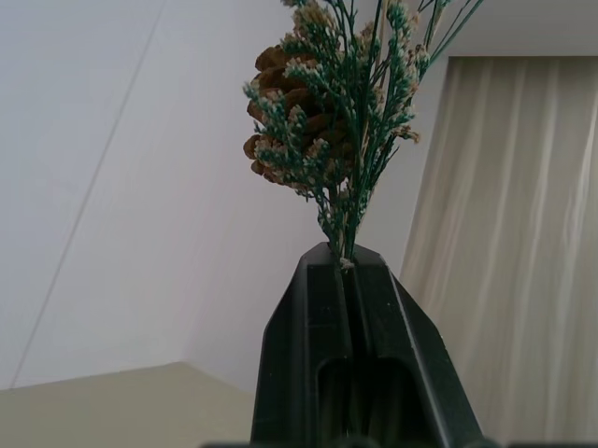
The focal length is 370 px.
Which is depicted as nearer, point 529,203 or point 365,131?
point 365,131

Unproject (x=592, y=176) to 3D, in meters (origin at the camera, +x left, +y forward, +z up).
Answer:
(-0.935, 1.155, 0.157)

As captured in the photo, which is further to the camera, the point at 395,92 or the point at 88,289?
the point at 88,289

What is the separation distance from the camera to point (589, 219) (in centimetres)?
114.6

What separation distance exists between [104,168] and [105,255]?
14.5 centimetres

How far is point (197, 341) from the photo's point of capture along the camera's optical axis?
2.963ft

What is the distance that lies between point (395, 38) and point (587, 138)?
1453mm

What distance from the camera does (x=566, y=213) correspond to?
117.5 centimetres

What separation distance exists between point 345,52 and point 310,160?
0.082ft

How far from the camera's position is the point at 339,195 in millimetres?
83

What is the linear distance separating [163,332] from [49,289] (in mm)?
297

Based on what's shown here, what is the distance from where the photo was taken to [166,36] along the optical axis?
622 millimetres

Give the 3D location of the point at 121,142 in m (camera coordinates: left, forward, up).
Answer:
(0.286, 0.592, 0.136)

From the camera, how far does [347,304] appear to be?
71 mm

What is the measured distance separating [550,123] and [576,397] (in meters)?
0.874

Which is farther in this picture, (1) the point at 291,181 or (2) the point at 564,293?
(2) the point at 564,293

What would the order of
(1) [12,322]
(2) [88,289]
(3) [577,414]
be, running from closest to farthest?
(1) [12,322] → (2) [88,289] → (3) [577,414]

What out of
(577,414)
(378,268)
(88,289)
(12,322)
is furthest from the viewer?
(577,414)

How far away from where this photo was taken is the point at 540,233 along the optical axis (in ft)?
3.936

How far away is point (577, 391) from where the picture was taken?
3.588 feet

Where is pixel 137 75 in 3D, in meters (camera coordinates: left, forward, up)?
(0.260, 0.589, 0.244)

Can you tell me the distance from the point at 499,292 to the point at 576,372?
1.002 feet

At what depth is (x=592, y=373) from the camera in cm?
108.2
